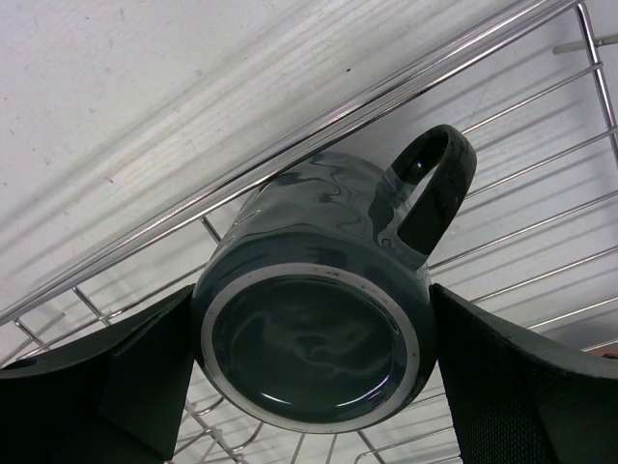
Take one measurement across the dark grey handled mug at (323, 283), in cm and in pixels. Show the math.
Real span ~ 12.3 cm
Edge pixels: (293, 430), (350, 155)
Span in the image = sqrt((350 - 293)**2 + (430 - 155)**2) = 281 px
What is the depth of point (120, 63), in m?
0.198
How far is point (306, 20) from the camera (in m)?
0.180
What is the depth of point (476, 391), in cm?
10.2
